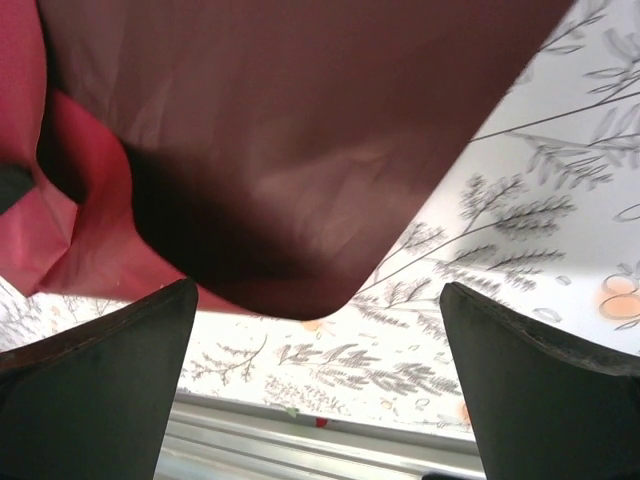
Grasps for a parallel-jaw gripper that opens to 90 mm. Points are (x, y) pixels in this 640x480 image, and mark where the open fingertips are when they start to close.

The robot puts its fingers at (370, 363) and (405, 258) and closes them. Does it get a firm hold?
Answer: No

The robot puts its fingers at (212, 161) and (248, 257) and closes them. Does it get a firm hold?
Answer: No

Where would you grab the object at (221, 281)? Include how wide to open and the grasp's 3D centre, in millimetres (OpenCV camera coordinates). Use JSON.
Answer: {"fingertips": [[254, 215], [256, 323]], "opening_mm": 71, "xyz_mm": [-33, 18, 197]}

